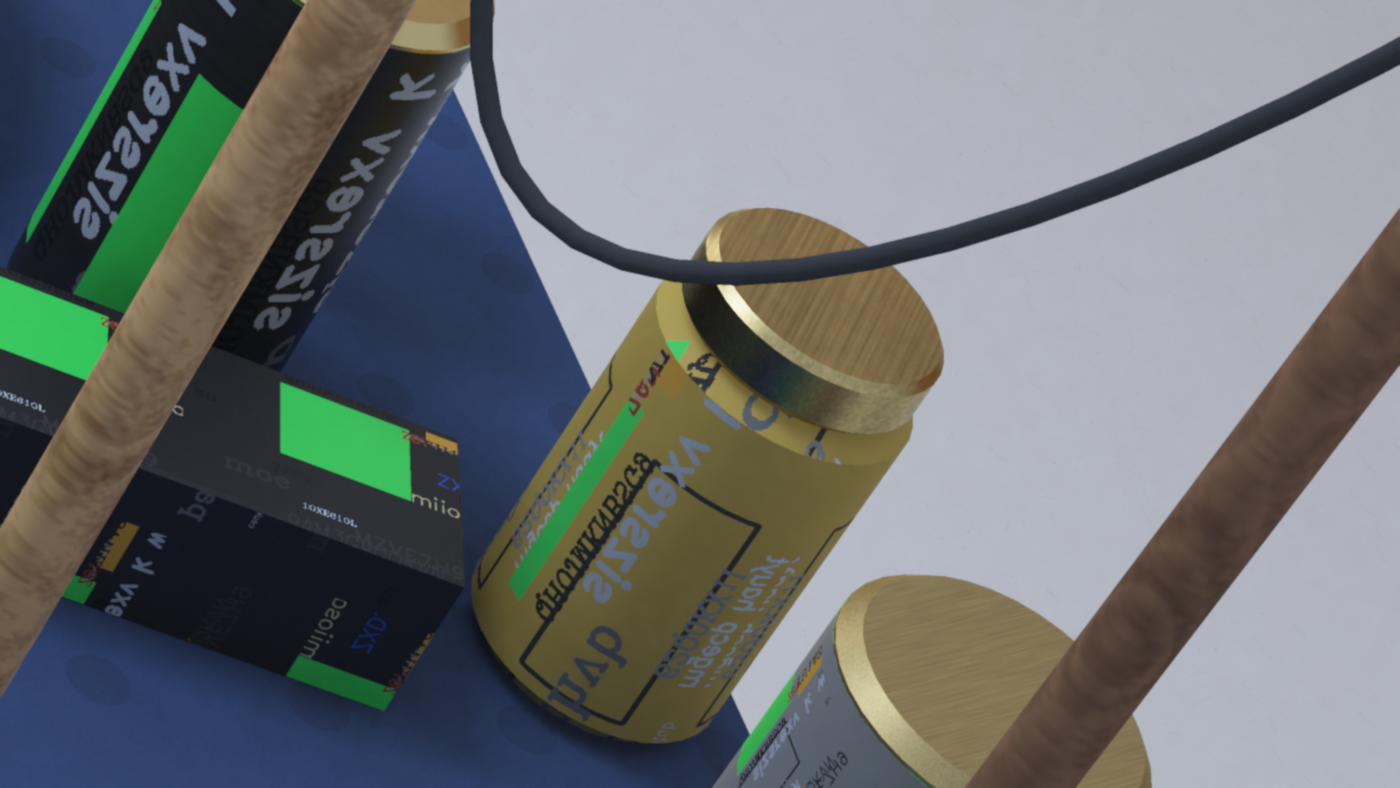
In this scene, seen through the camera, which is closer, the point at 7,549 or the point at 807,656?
the point at 7,549

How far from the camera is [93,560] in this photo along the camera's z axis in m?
1.08

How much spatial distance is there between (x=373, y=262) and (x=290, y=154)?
361 mm

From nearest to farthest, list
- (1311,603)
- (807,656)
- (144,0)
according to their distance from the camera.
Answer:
1. (807,656)
2. (144,0)
3. (1311,603)

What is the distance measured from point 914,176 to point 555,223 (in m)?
1.88

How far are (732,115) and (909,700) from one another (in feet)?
5.54

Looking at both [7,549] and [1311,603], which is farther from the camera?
[1311,603]

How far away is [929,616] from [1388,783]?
1.52 metres

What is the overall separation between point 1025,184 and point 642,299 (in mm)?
356

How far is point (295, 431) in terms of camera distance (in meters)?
1.10

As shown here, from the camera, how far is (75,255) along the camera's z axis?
1126 mm

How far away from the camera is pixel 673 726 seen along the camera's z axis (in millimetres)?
1138

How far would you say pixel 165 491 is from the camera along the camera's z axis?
1.07 m

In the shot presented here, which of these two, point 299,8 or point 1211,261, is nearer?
point 299,8

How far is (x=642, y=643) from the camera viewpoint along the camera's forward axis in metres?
1.12

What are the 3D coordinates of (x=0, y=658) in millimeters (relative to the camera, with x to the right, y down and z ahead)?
(-129, 49, 945)

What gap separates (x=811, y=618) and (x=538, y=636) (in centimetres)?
125.0

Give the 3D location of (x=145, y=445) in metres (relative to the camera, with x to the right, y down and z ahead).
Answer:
(-0.100, 0.009, 0.918)

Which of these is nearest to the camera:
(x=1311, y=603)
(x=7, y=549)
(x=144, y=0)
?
(x=7, y=549)

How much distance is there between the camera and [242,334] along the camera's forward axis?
3.702ft

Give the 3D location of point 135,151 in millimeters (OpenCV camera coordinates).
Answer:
(-123, -53, 1109)

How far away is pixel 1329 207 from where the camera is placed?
9.678 ft

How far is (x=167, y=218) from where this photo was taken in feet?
3.64
